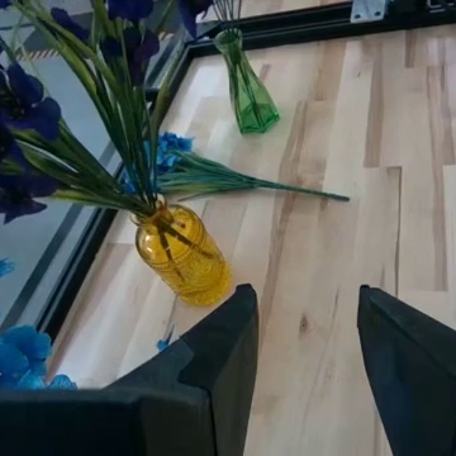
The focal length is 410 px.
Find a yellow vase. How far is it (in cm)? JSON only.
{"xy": [176, 247], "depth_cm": 36.9}
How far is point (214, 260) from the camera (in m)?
0.41
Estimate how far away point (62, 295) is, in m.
0.47
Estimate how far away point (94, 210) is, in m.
0.53
